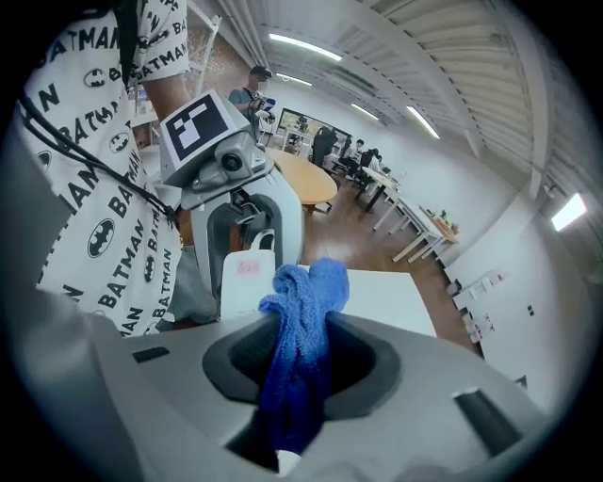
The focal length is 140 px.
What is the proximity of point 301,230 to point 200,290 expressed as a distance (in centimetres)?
41.5

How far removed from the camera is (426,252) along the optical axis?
257.7 centimetres

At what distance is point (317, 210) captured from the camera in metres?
2.336

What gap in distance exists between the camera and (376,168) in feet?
11.102

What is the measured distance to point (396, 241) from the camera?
2640mm

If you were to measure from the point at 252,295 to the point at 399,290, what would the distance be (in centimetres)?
66.7

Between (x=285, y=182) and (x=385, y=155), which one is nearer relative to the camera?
(x=285, y=182)

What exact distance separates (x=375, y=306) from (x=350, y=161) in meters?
4.598

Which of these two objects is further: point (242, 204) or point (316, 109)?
point (316, 109)

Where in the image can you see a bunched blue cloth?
(301, 321)

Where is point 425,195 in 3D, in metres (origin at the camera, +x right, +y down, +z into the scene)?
(3.420, -1.204, 3.125)

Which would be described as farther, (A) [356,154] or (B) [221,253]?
(A) [356,154]

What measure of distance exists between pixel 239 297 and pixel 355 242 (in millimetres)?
2214

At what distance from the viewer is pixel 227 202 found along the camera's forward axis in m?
0.119

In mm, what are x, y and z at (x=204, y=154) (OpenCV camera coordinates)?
(-83, -71, 96)

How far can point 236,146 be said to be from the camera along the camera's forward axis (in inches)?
3.50

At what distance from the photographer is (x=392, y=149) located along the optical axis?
411.0cm

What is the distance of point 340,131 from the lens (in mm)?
4711
